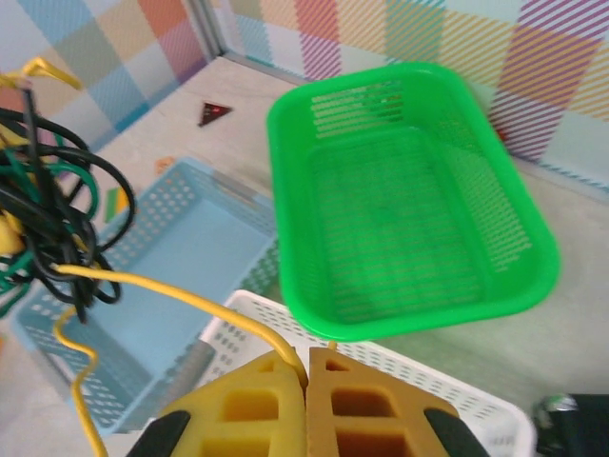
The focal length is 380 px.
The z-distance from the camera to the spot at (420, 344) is 415 millimeters.
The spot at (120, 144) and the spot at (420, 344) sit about 624 millimeters from each other.
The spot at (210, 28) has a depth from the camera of 800 millimeters.
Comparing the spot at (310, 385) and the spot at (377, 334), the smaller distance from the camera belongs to the spot at (310, 385).
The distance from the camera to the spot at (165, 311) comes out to 490 millimeters.
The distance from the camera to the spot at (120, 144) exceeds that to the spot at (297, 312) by 343 millimeters.
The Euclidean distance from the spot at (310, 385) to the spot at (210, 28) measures 885 millimeters.
